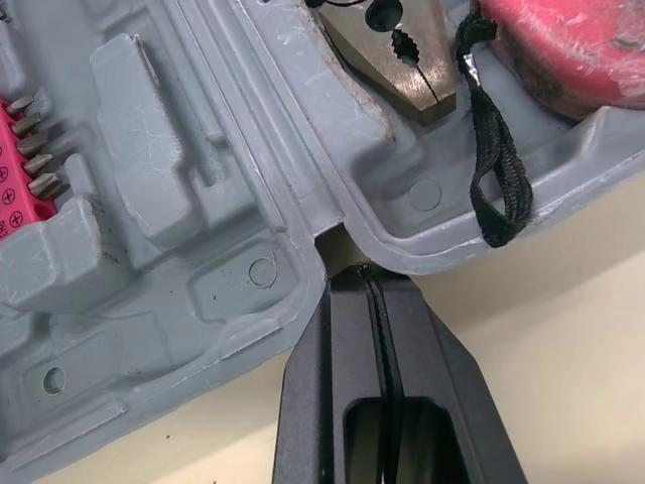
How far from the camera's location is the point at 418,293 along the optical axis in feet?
0.25

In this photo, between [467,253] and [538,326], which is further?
[538,326]

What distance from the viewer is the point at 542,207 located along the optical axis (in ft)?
0.25

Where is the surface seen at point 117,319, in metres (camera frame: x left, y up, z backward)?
(0.060, -0.023, -0.115)

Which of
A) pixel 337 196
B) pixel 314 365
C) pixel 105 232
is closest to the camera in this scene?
pixel 314 365

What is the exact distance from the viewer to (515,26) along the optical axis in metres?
0.09

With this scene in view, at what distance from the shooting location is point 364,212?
0.09 m

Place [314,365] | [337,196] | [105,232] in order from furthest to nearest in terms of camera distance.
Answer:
[105,232], [337,196], [314,365]

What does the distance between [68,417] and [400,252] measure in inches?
3.94

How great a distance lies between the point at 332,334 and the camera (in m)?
0.07

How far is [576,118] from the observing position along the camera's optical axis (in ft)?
0.29

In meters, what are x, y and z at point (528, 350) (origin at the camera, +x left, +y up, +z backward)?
(-0.058, -0.031, -0.111)

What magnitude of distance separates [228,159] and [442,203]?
5.7 cm

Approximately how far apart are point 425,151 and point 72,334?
0.379 ft

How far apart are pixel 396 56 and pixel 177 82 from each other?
6.4 centimetres

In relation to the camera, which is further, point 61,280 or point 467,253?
point 61,280

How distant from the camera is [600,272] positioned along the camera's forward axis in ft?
0.36

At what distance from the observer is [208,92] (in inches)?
4.00

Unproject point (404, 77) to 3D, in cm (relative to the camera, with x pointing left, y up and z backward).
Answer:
(-1.9, 4.0, -9.4)

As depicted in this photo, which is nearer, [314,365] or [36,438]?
[314,365]

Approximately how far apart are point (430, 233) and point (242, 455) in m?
0.09

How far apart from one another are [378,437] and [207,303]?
0.07 metres

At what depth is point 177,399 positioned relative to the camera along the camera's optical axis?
0.314 ft
